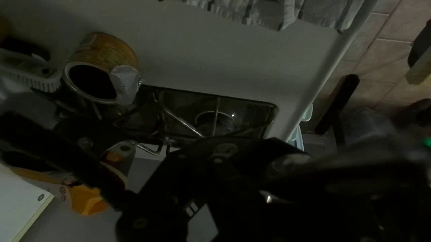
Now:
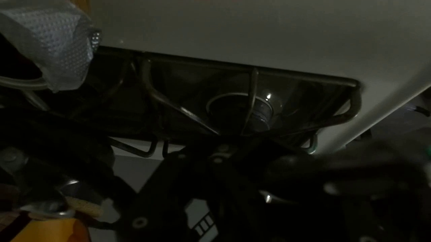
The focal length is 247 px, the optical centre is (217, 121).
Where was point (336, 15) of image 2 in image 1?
[251, 72]
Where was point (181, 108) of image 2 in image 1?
[181, 119]
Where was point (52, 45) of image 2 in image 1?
[126, 85]
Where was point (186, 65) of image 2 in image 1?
[182, 94]
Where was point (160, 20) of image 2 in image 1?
[170, 72]
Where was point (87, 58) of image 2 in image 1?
[136, 90]
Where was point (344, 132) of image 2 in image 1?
[281, 137]
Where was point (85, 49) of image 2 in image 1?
[136, 86]
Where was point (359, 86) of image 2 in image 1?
[274, 106]
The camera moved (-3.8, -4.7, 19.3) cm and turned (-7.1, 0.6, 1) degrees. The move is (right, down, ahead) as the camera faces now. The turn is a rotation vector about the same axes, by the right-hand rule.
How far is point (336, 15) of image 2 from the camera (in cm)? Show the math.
Same point in image 1: (251, 72)
Lens distortion: small
With the camera's turn undone = (251, 72) rotated by (7.1, -0.6, -1) degrees = (248, 39)
Disparity in x = 248 - 336 = -88 px
Pixels from centre = 248 - 217 = 31 px
Depth = (focal length * move right - pixels from centre * move ahead) / disparity = (247 * (-3.8) - 31 * 19.3) / (-88) = (-938.6 - 598.3) / (-88) = -1536.9 / (-88) = 17.5 cm
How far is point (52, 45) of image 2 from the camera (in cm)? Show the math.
Same point in image 1: (126, 85)
Lens distortion: small
With the camera's turn undone = (126, 85) rotated by (7.1, -0.6, -1) degrees = (120, 54)
Disparity in x = 120 - 52 = 68 px
Pixels from centre = 120 - 217 = -97 px
Depth = (focal length * move right - pixels from centre * move ahead) / disparity = (247 * (-3.8) - (-97) * 19.3) / 68 = (-938.6 - (-1872.1)) / 68 = 933.5 / 68 = 13.7 cm
